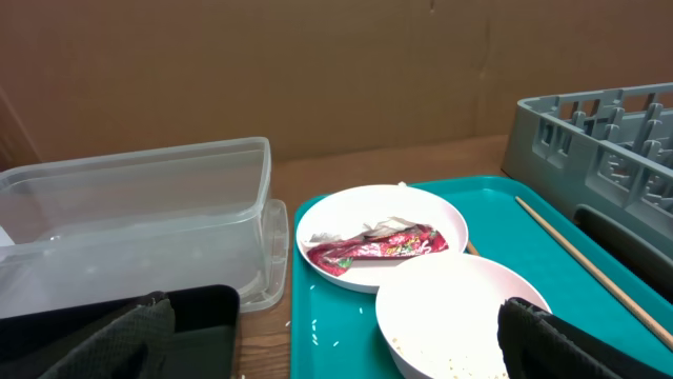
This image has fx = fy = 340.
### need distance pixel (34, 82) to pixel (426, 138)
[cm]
roughly 66.7 cm

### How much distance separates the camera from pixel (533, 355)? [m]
roughly 0.080 m

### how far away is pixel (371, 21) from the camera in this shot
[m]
roughly 0.529 m

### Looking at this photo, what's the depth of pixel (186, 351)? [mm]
roughly 284 mm

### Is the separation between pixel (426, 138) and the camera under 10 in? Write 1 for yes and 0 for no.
0

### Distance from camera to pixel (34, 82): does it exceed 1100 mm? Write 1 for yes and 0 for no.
0

